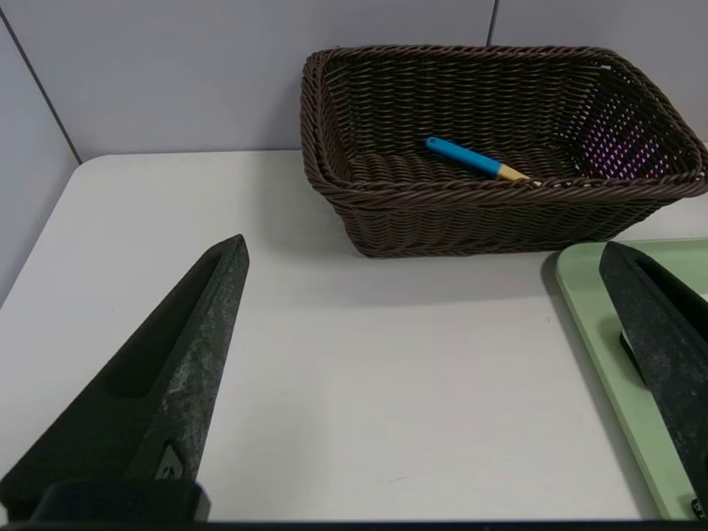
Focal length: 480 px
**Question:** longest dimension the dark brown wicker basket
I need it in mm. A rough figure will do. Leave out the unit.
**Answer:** 296

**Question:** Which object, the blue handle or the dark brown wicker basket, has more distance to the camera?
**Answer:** blue handle

